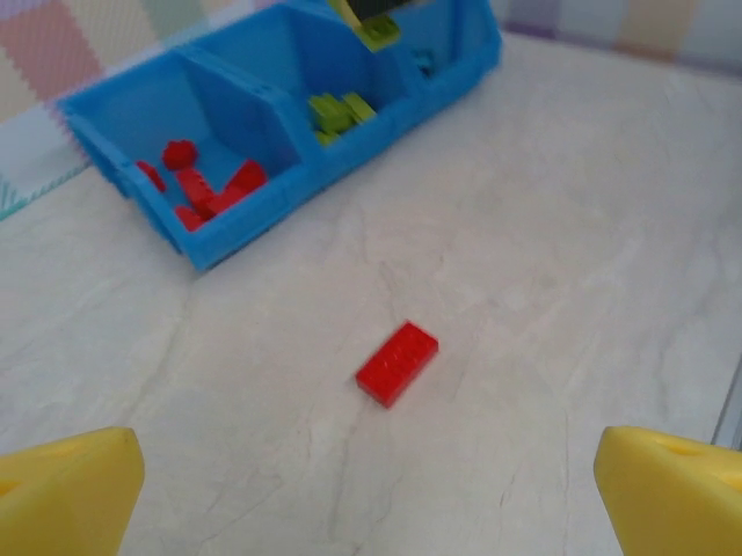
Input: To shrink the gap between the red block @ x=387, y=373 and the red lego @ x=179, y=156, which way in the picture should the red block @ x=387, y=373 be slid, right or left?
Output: left
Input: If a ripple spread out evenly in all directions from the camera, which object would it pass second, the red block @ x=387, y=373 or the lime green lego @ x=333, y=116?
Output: the lime green lego
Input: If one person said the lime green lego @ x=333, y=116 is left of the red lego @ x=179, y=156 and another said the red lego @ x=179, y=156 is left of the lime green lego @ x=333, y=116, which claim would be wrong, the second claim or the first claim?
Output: the first claim
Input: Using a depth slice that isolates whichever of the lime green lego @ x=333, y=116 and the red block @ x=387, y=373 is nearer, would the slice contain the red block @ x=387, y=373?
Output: yes
